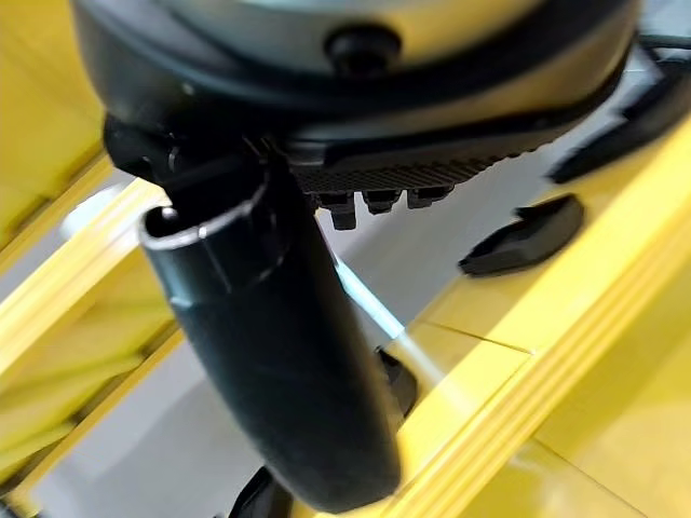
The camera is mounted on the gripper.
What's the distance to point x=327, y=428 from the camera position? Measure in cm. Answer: 6.4cm
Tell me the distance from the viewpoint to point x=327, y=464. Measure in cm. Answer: 6.7cm
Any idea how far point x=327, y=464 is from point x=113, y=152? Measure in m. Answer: 0.076m
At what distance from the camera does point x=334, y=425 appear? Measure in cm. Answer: 6.4cm
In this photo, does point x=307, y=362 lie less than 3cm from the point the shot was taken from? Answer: no
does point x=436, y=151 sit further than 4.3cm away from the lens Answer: yes
